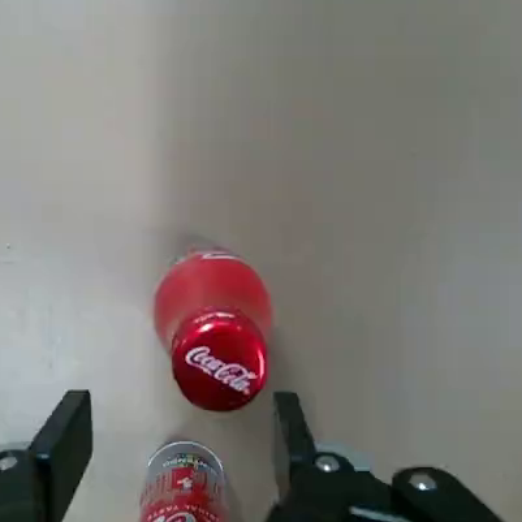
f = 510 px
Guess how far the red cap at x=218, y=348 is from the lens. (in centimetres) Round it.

15 cm from the camera.

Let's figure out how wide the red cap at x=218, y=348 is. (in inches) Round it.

1 in, roughly.

